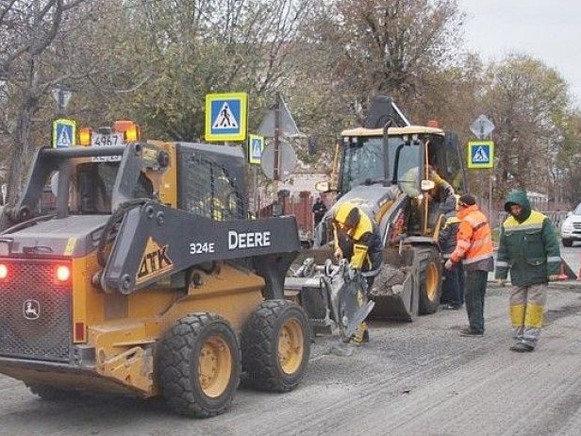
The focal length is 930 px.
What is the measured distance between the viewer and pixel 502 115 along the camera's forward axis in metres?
50.4

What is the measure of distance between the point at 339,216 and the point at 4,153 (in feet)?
22.0

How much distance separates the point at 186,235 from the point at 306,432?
1737 mm

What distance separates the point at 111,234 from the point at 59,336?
0.82 m

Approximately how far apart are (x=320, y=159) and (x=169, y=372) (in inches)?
941

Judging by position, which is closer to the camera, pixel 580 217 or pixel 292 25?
pixel 292 25

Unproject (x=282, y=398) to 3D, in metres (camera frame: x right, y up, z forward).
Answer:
(-0.07, -1.56, 8.05)

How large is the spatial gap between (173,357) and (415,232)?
313 inches

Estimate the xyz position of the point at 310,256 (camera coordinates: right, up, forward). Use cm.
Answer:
(26, -49, 1188)

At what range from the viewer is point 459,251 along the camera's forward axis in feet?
39.1

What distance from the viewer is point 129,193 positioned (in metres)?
6.93

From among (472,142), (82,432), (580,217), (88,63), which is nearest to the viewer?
(82,432)

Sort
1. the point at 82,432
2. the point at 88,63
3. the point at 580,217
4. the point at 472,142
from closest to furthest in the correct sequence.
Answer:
the point at 82,432
the point at 88,63
the point at 472,142
the point at 580,217

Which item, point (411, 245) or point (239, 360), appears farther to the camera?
point (411, 245)

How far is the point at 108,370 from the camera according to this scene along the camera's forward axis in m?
6.54

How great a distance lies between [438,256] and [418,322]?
4.69ft

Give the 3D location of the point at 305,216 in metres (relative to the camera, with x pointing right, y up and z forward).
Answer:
(0.46, 0.04, 29.84)

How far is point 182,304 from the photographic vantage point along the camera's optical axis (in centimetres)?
747

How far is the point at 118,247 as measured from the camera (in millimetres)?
6532

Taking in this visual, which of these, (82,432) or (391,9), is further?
(391,9)

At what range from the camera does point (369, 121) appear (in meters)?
15.4

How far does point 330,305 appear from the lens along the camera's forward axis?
31.7 ft

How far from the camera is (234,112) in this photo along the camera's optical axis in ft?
41.2
